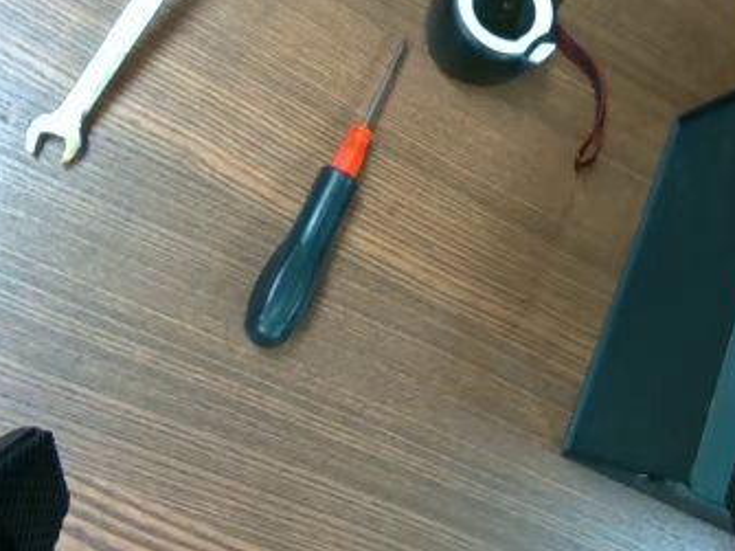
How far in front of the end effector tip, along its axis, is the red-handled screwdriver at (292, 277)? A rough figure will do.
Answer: Approx. 17 centimeters.
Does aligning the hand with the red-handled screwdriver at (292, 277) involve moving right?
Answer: No.
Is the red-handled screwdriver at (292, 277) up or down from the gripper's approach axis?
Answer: Down.
